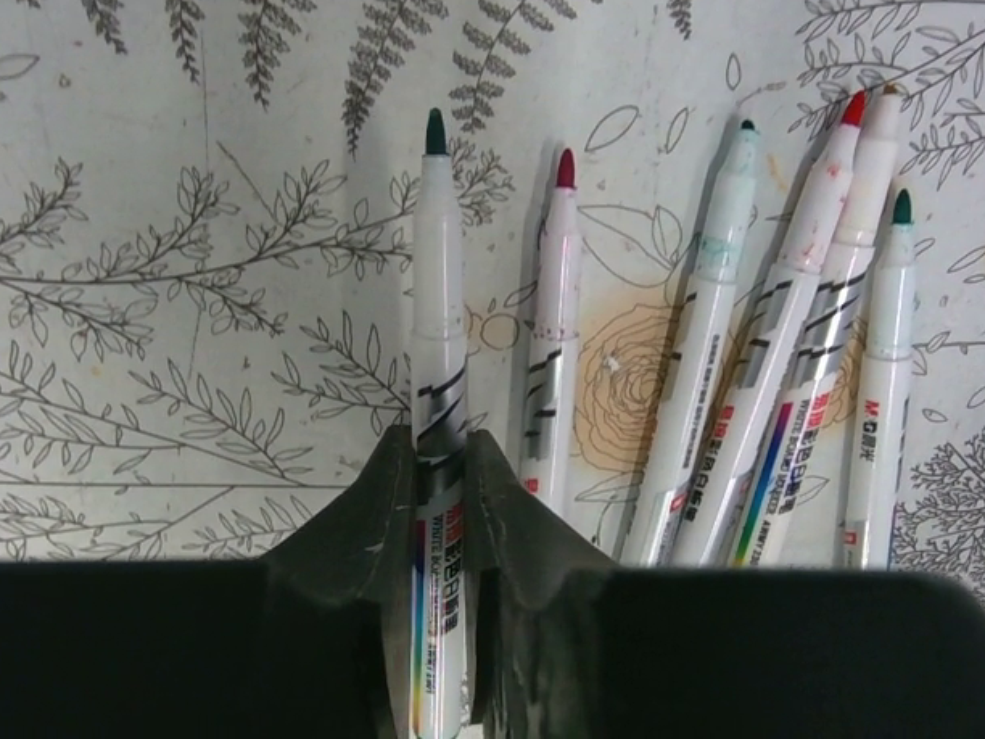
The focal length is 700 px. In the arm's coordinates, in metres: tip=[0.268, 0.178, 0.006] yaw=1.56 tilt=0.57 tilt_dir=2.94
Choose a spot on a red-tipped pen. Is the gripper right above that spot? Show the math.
Red-tipped pen: at (565, 160)
Going straight down, the gripper lands at: (440, 437)
Error right in the image ~ 0.024 m
Error up in the image ~ 0.058 m
Image right, in the arm's axes = (cos(yaw), sin(yaw)) = (cos(1.56), sin(1.56)) = (0.011, 1.000)
Image up, in the arm's axes = (-sin(yaw), cos(yaw)) = (-1.000, 0.011)
Move = error right * image right + error up * image up = 0.024 * (0.011, 1.000) + 0.058 * (-1.000, 0.011) = (-0.058, 0.025) m
Target = tip + move = (0.268, 0.178) + (-0.058, 0.025) = (0.210, 0.203) m
Length of the move = sqrt((-0.058)**2 + 0.025**2) = 0.063 m
Lined up (within 0.02 m)? 0.063 >= 0.02, so no
